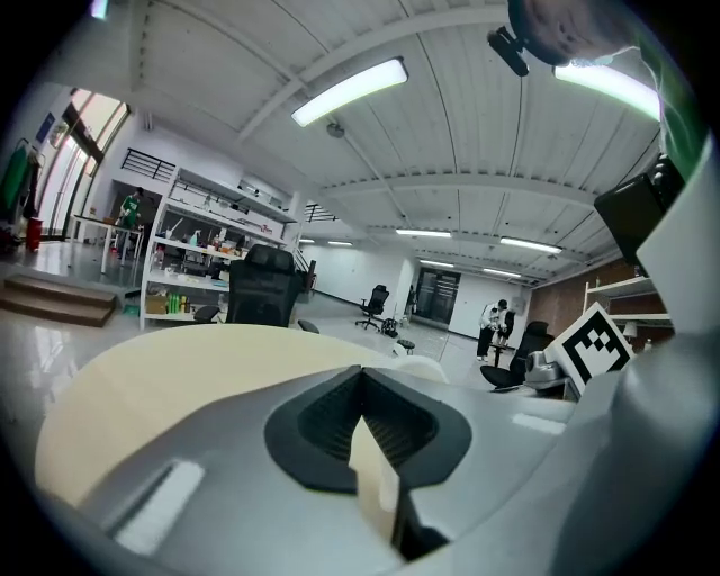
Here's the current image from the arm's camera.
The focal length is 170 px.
Input: Which object, the spot at pixel x=477, y=204 or the spot at pixel x=236, y=295, has more distance to the camera?
A. the spot at pixel x=236, y=295
B. the spot at pixel x=477, y=204
Output: B.
Input: Which object, the spot at pixel x=262, y=213 or the spot at pixel x=446, y=187, has more distance to the camera?
A. the spot at pixel x=262, y=213
B. the spot at pixel x=446, y=187
Output: A.
Input: Which object, the spot at pixel x=408, y=335 or the spot at pixel x=450, y=156, has more distance to the camera?
A. the spot at pixel x=450, y=156
B. the spot at pixel x=408, y=335
Output: B.
Input: Could you work out the distance between the spot at pixel x=262, y=213 and the spot at pixel x=350, y=129?
A. 1.0 meters
B. 1.8 meters
Output: B.
Input: Find the real distance, not the image one, between the spot at pixel x=450, y=156 and the spot at pixel x=236, y=295.
A. 1.4 meters
B. 2.7 meters
C. 5.0 meters
Output: B.
Input: depth of the spot at pixel x=350, y=129
A. 3.2 meters
B. 0.9 meters
C. 6.0 meters
D. 1.7 meters
Output: D.
